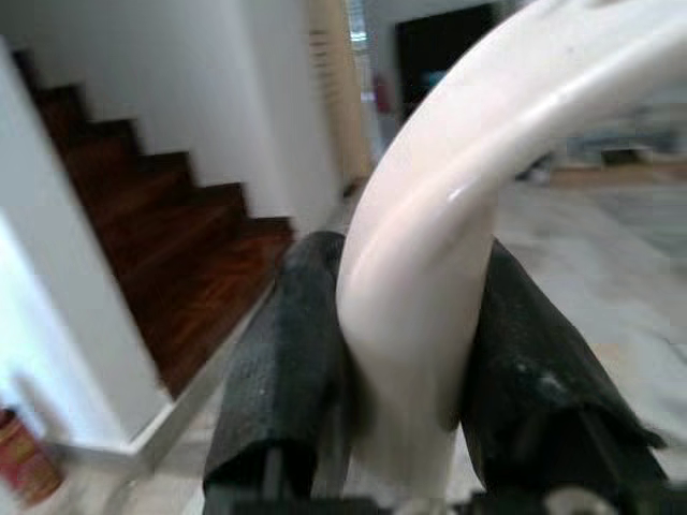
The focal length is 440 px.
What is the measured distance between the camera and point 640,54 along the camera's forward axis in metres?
0.062

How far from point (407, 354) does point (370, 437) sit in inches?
0.79

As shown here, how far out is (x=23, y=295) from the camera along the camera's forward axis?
33.96 inches

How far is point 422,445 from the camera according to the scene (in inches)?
2.86

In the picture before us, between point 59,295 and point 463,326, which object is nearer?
point 463,326

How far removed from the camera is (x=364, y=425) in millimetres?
69

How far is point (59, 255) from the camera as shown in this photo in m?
0.887

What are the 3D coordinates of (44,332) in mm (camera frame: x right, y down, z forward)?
(-625, 167, 898)

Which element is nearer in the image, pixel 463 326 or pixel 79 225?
pixel 463 326

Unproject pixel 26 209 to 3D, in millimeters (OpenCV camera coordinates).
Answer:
(-620, -82, 840)

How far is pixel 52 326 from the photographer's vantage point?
0.884m

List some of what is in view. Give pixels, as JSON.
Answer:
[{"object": "curved white dustpan handle", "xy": [429, 236]}]

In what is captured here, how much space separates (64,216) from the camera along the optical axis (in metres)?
0.897

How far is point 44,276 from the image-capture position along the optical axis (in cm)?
86.0

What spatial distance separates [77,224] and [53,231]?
0.051 meters
